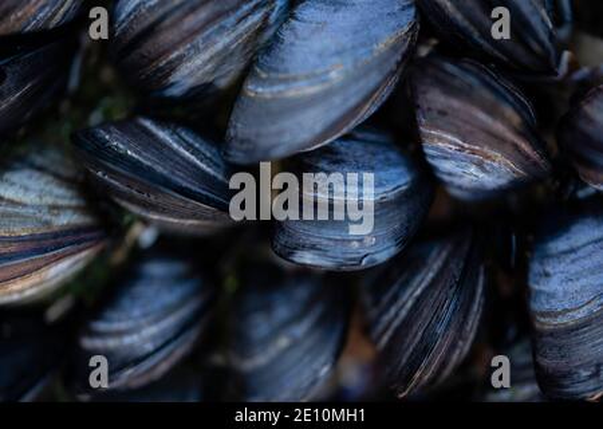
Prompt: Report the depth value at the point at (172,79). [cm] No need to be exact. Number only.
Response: 29

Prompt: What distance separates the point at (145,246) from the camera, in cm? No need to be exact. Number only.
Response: 33

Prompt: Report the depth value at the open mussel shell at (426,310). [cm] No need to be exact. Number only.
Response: 29

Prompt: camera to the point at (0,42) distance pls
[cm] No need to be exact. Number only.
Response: 28

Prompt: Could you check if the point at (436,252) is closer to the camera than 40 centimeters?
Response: Yes.

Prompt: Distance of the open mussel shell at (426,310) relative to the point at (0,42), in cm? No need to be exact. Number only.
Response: 12

